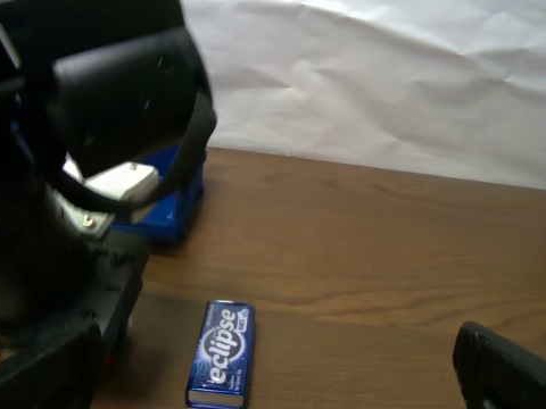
(1) In this picture, how far from the camera is point x=258, y=256?
Solution: Along the camera's viewing axis, point x=258, y=256 is 0.389 metres out.
(2) For point x=94, y=119 and point x=531, y=276, which is farther from the camera?
Solution: In this photo, of point x=94, y=119 and point x=531, y=276, the more distant one is point x=531, y=276.
(3) What's the camera's distance to point x=251, y=331?
Solution: The distance from the camera to point x=251, y=331 is 0.271 metres.
(4) Report the depth difference of point x=535, y=193 with respect to point x=88, y=55.
Solution: Depth-wise, point x=535, y=193 exceeds point x=88, y=55 by 0.495 metres.
(5) Report the depth value at point x=43, y=293.
Solution: Point x=43, y=293 appears at a camera distance of 0.170 metres.
(6) what's the real distance point x=88, y=55 to point x=251, y=331
Solution: Between point x=88, y=55 and point x=251, y=331, the distance is 0.209 metres.
